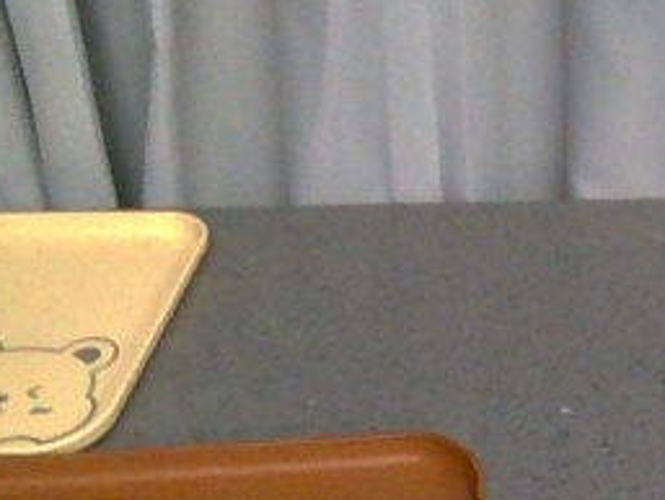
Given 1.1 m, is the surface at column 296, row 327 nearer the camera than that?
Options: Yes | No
Yes
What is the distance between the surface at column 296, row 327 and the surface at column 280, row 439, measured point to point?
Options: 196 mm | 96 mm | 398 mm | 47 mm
96 mm
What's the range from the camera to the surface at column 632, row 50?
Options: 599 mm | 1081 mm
599 mm
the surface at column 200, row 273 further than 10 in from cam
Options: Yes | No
Yes
